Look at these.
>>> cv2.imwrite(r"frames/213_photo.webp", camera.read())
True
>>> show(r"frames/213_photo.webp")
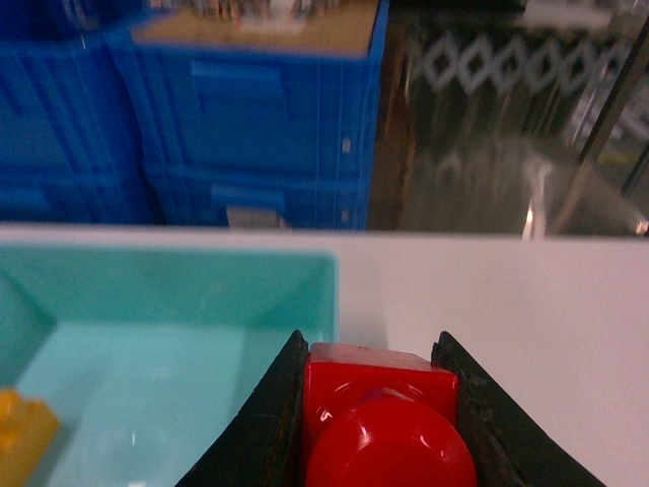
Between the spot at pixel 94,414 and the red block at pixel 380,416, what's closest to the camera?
the red block at pixel 380,416
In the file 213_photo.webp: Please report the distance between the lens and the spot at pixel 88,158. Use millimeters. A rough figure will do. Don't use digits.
five hundred twenty-one millimetres
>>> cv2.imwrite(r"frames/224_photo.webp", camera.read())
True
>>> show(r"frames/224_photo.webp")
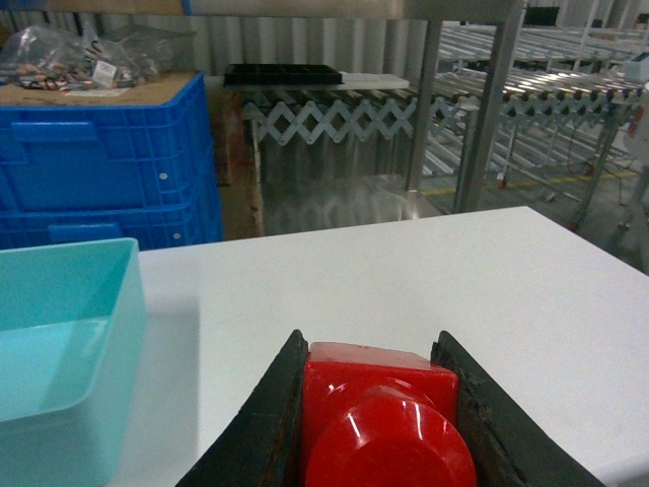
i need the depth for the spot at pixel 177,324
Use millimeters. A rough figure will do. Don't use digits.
four hundred ninety millimetres
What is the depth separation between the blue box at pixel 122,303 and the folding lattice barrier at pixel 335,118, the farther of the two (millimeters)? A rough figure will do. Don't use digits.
one thousand two hundred ninety millimetres
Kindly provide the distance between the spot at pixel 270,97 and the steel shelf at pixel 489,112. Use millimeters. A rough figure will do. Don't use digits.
eight hundred eighty-nine millimetres
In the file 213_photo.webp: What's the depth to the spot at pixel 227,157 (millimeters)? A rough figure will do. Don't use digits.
five hundred forty-five millimetres
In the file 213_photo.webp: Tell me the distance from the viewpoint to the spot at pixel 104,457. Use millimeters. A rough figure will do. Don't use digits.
three hundred twelve millimetres
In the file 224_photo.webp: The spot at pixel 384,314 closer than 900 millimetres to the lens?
yep
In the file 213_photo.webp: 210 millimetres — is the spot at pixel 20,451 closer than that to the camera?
nope
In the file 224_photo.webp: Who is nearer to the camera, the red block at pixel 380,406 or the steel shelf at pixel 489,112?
the red block
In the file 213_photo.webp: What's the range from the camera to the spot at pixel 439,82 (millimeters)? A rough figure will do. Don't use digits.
one thousand three hundred forty-seven millimetres
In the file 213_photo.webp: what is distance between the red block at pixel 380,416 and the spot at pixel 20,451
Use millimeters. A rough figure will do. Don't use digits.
three hundred thirty-six millimetres
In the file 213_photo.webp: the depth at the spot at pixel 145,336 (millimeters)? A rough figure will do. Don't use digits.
three hundred ninety-nine millimetres
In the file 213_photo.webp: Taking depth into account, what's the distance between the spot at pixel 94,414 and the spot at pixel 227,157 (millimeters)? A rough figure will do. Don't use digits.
three hundred thirty-eight millimetres
